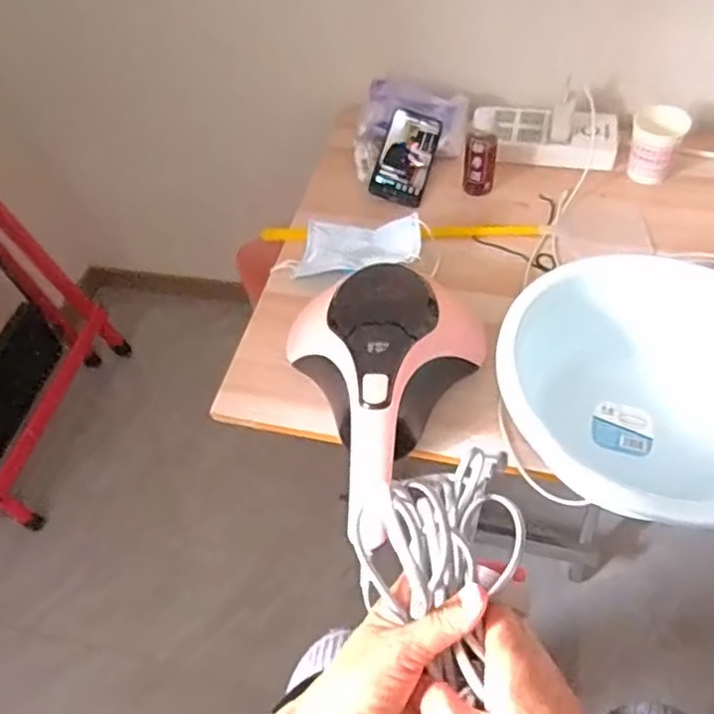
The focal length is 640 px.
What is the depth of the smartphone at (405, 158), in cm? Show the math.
Edge pixels: (422, 114), (391, 202)
True span parallel to the image plane ≈ 13.5 cm
Apparent span = √((422 - 391)² + (202 - 114)²) = 93 px
Distance from the camera = focal length × true span / apparent span = 640 × 13.5 / 93 = 92.9 cm
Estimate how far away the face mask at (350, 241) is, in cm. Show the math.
Edge pixels: (303, 249), (421, 240)
True span parallel to the image plane ≈ 14.7 cm
Apparent span = √((421 - 303)² + (249 - 240)²) = 118 px
Distance from the camera = focal length × true span / apparent span = 640 × 14.7 / 118 = 79.7 cm
